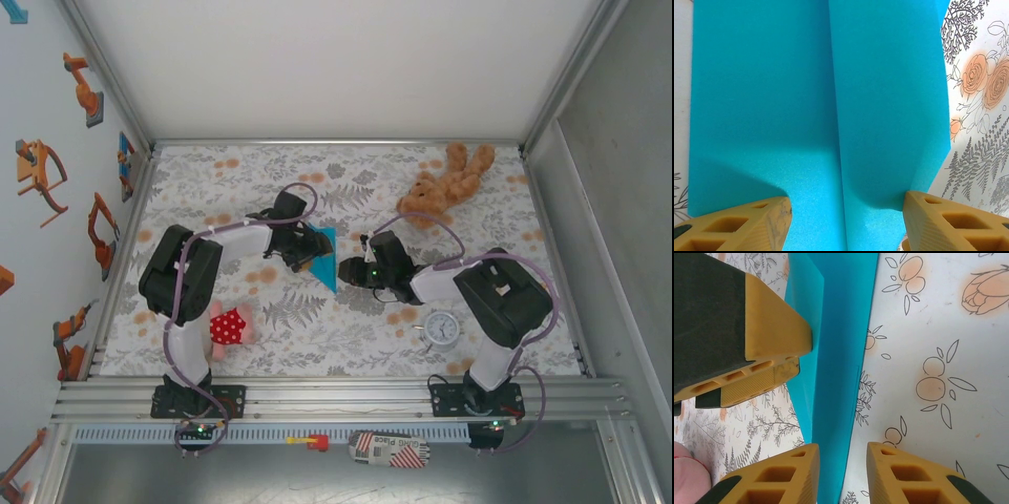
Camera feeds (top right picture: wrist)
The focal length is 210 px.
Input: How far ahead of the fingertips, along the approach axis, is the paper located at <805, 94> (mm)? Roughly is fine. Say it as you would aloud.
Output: Six millimetres.
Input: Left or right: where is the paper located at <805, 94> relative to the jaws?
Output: Left.
